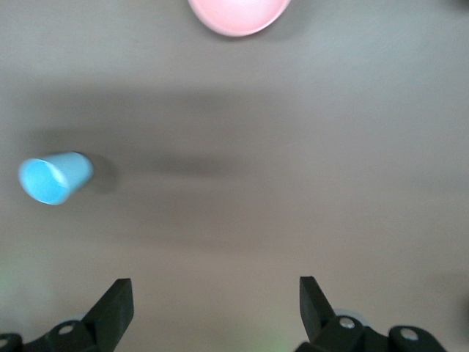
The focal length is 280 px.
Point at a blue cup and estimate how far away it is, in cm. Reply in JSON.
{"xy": [51, 177], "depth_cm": 47.7}
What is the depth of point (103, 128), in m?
0.494
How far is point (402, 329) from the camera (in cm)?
9.8
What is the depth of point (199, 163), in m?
0.491
